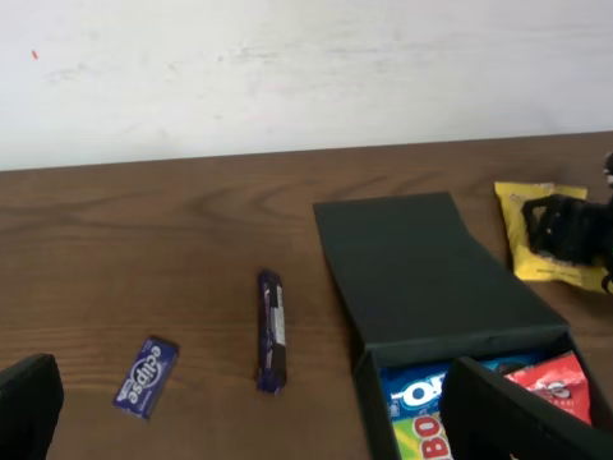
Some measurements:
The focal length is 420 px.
### If the robot was trying to centre the small blue Eclipse gum packet located at (155,363), did its aim overshoot to the left?
No

### To drag the red snack packet located at (554,378) toward the centre of the photo, which way should it be pulled, left or right?
Left

### After a 90-degree counterclockwise rotation of the image, is the small blue Eclipse gum packet located at (155,363) positioned above or below the red snack packet located at (554,378)?
Below

